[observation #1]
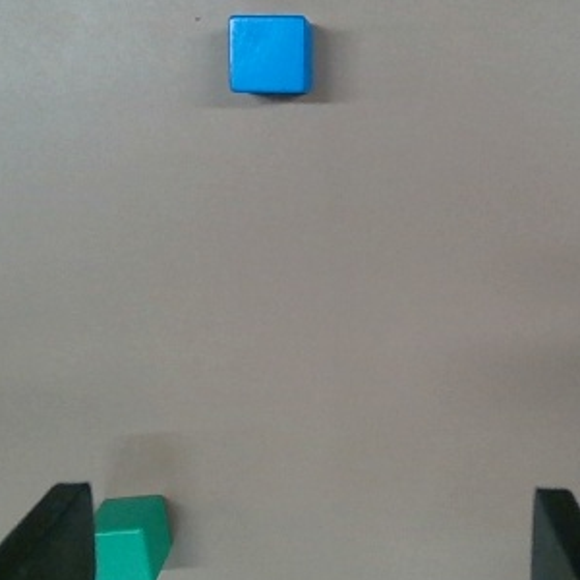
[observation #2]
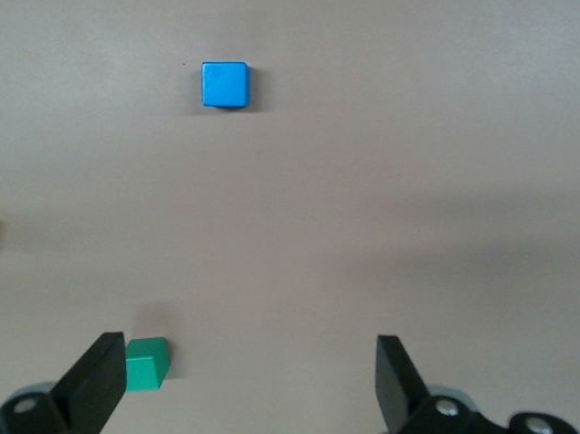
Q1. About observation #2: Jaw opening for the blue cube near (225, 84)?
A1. about 0.054 m

